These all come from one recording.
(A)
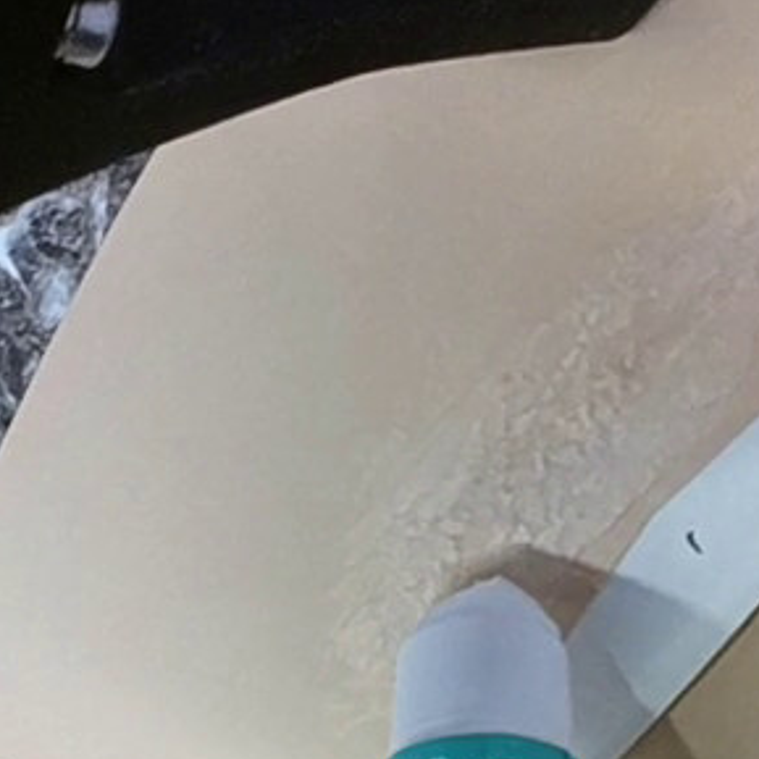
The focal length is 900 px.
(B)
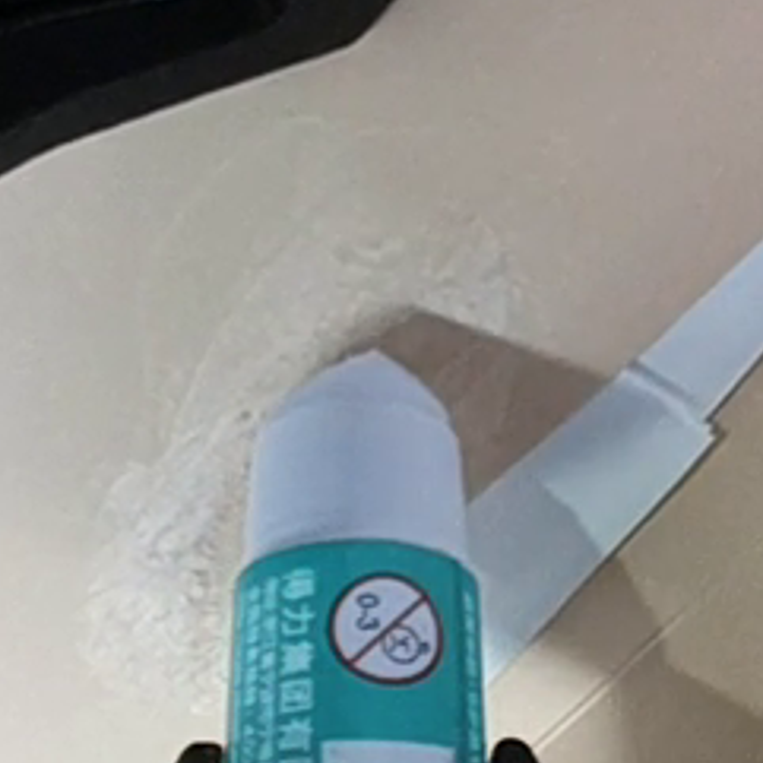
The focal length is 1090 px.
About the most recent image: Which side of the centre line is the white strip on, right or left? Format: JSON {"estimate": "right"}
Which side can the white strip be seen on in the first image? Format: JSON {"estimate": "right"}
